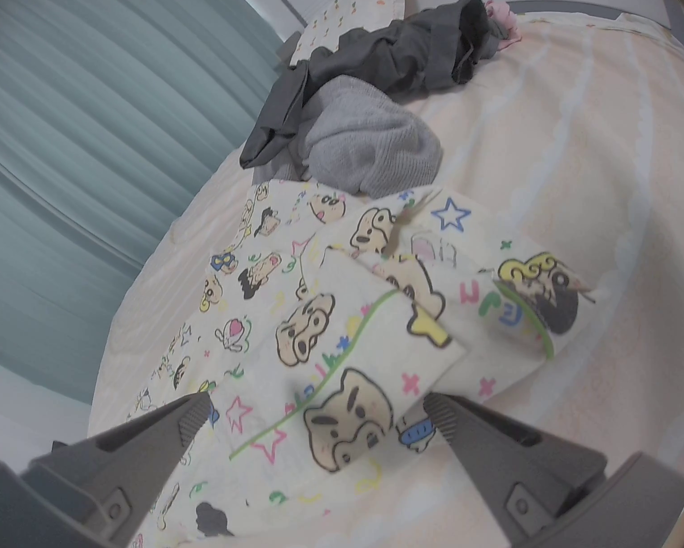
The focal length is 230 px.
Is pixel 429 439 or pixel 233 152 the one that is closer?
pixel 429 439

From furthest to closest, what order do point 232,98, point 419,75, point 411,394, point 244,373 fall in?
point 232,98, point 419,75, point 244,373, point 411,394

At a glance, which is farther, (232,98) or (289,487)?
(232,98)

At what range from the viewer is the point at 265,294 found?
0.227 metres

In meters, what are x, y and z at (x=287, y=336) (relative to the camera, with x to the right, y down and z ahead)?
(-0.033, 0.038, 0.134)

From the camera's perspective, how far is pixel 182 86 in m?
0.892

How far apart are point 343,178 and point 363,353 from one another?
0.554 feet

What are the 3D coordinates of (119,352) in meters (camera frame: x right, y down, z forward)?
(-0.717, 0.259, 0.523)

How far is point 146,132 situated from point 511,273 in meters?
1.614

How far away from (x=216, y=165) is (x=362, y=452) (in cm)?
156.3

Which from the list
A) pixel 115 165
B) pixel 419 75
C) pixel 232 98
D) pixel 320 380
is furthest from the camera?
pixel 232 98

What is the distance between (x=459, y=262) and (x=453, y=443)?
0.099 m

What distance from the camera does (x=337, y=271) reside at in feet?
0.435

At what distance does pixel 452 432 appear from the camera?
0.072 m

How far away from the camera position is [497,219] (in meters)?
0.133

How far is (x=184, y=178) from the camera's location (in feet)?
3.732

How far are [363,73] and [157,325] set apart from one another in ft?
1.900

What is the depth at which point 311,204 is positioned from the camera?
0.736 ft

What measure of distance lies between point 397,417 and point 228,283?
0.250 metres

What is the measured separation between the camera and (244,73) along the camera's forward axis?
1055 millimetres

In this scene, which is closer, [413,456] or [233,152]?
[413,456]

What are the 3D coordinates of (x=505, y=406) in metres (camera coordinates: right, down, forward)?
(0.079, 0.061, 0.089)

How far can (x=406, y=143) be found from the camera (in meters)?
0.163
